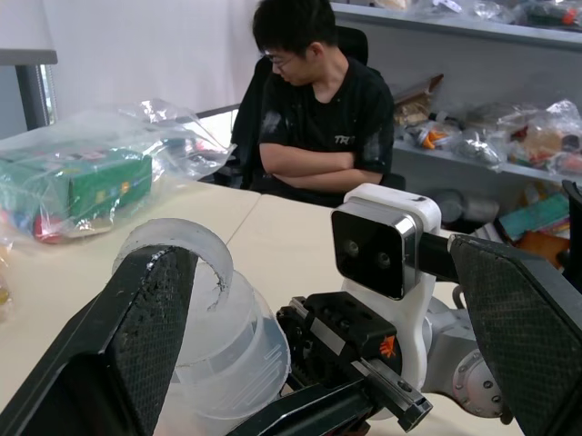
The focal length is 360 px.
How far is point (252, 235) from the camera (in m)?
0.540
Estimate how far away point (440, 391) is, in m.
0.223
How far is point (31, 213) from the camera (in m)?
0.428
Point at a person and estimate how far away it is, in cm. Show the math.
Location: (313, 108)
Edges: (262, 99), (393, 107)
Apparent size = √((393 − 262)² + (107 − 99)²) = 131 px
True size ≈ 37.0 cm
Depth = focal length × true size ÷ apparent size = 360 × 37.0 ÷ 131 = 101.7 cm
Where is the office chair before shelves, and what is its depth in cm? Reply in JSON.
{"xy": [248, 123], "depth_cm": 109.2}
